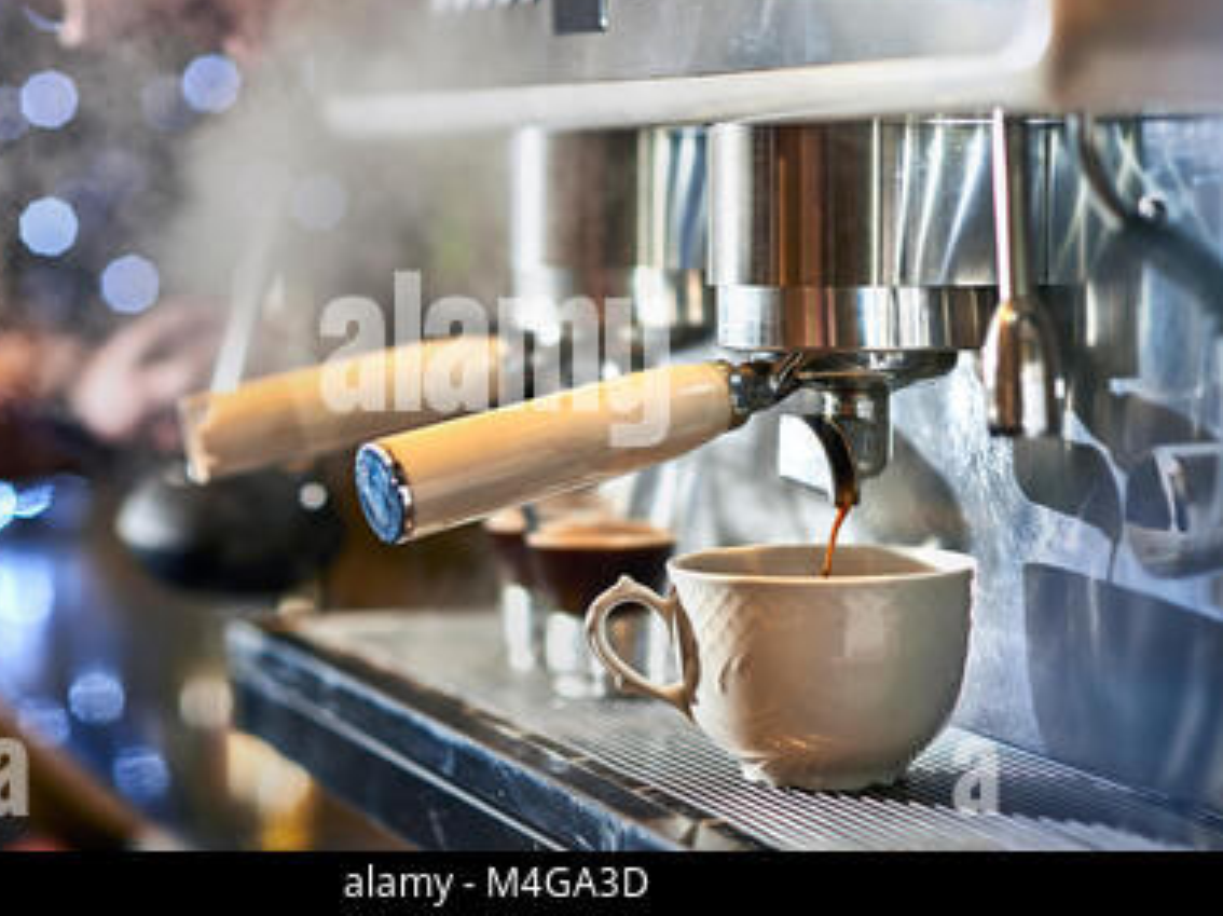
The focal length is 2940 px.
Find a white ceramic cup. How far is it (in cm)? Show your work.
Pixel: (810, 655)
Endpoints: (590, 642), (962, 665)
Apparent size = sqrt((962 - 590)^2 + (665 - 642)^2) = 373 px
Real size: about 10.3 cm
Distance from the camera = focal length * real size / apparent size = 2940 * 10.3 / 373 = 81.2 cm
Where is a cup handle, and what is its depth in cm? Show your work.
Pixel: (626, 668)
Endpoints: (609, 590), (684, 713)
Apparent size = sqrt((684 - 609)^2 + (713 - 590)^2) = 144 px
Real size: about 4.1 cm
Distance from the camera = focal length * real size / apparent size = 2940 * 4.1 / 144 = 83.7 cm
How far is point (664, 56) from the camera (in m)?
0.827
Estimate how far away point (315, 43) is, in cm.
108.1
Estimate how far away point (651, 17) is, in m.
0.831
